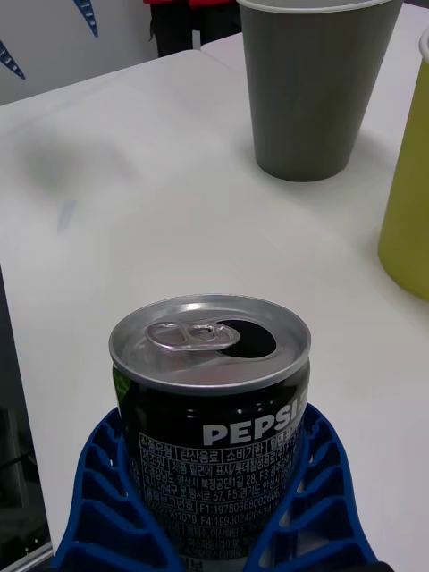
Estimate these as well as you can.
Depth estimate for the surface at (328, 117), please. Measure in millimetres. Approximately 461 millimetres.
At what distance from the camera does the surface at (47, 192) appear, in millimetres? That's 587 millimetres.
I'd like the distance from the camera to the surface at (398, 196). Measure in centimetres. Depth: 35.7 centimetres.
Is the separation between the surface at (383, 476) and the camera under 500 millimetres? Yep.
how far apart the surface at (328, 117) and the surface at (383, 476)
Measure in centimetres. 42.0 centimetres or so.
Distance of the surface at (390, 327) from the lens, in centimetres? The camera is 37.6 centimetres from the surface at (390, 327).
